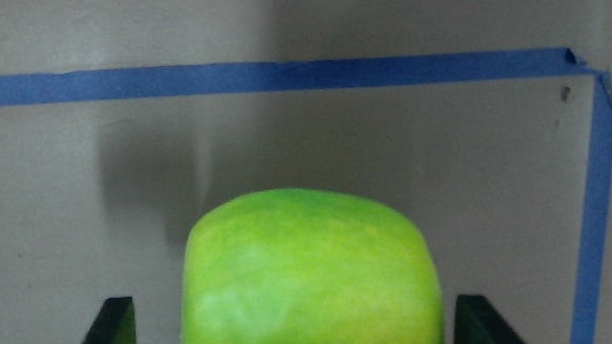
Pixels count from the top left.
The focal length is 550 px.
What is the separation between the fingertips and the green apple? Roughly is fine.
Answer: 4 centimeters.
